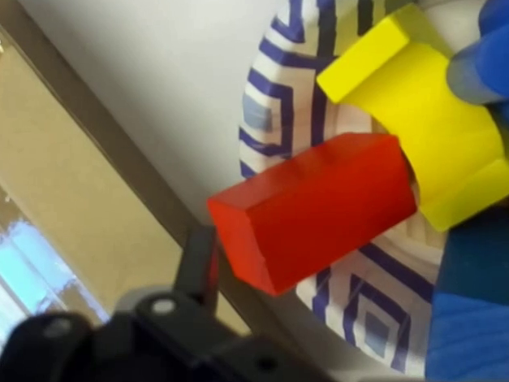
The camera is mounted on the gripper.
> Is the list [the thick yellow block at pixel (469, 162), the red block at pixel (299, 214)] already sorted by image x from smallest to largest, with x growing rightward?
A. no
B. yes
A. no
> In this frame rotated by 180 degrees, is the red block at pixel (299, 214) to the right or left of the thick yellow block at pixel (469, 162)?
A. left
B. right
B. right
